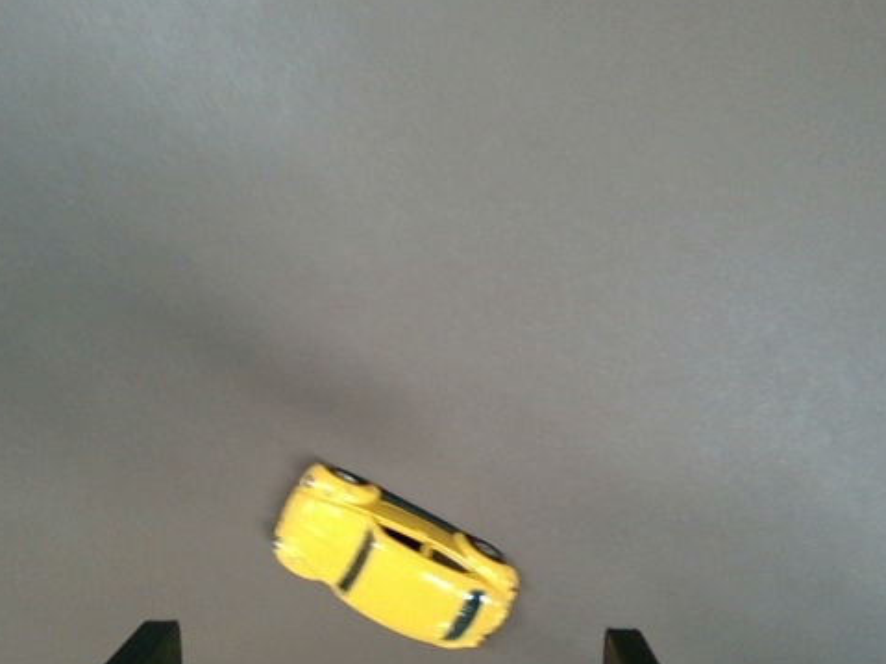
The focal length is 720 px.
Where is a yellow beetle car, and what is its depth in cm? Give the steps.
Pixel: (422, 577)
Edges: (286, 506), (504, 620)
Span in pixels = sqrt((504 - 286)**2 + (620 - 506)**2) = 246 px
Physical span ~ 10.4 cm
Depth = focal length * physical span / span in pixels = 720 * 10.4 / 246 = 30.4 cm
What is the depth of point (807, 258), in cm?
29.3
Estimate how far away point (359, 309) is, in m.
0.305
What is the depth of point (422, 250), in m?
0.300
